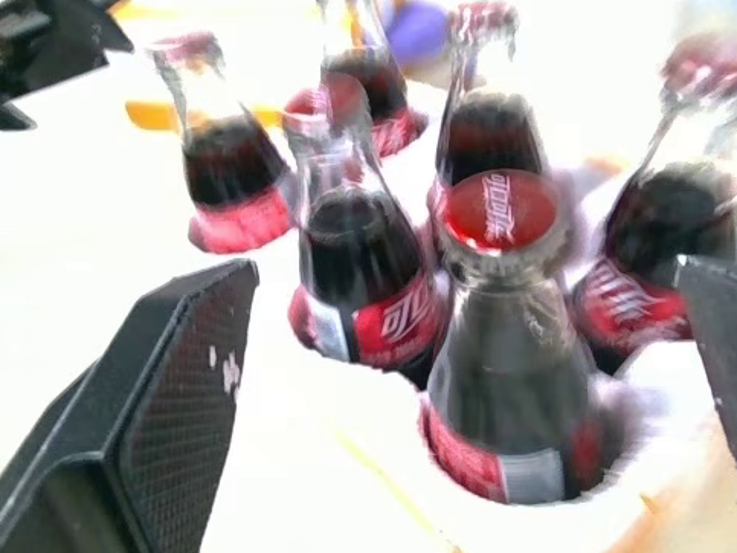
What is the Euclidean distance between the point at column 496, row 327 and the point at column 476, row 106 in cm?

11.8 cm.

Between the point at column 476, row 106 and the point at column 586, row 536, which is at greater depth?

The point at column 476, row 106.

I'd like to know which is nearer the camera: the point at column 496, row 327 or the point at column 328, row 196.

The point at column 496, row 327.

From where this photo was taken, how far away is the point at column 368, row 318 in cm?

21.2 cm.

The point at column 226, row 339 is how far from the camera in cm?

8.7 cm.

